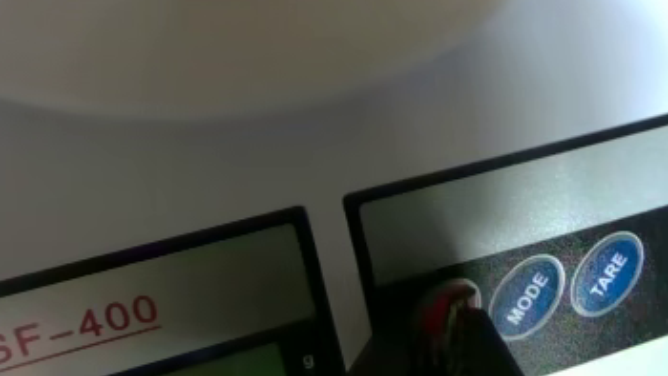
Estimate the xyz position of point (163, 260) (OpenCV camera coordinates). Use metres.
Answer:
(-0.023, 0.010, 0.091)

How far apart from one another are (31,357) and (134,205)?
2.5cm

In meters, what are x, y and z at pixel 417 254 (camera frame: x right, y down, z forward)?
(0.013, 0.010, 0.094)

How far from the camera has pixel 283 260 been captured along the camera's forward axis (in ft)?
0.30

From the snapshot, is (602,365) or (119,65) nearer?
(119,65)

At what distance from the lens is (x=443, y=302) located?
9.6 centimetres

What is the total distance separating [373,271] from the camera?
94mm

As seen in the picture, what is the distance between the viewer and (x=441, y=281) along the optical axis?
9.6cm

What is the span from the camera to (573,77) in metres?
0.09

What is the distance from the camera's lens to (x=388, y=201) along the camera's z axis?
0.09m

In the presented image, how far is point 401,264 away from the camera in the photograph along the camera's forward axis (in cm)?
9.4

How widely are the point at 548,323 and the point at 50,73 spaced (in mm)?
80

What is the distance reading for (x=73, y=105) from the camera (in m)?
0.08

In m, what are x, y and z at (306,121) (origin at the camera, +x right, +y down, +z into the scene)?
(-0.004, -0.009, 0.088)

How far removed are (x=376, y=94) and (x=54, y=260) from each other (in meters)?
0.05

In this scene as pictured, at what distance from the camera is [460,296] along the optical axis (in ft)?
0.32

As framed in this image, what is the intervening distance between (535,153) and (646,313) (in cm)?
3.6

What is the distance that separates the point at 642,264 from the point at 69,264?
8.6 cm
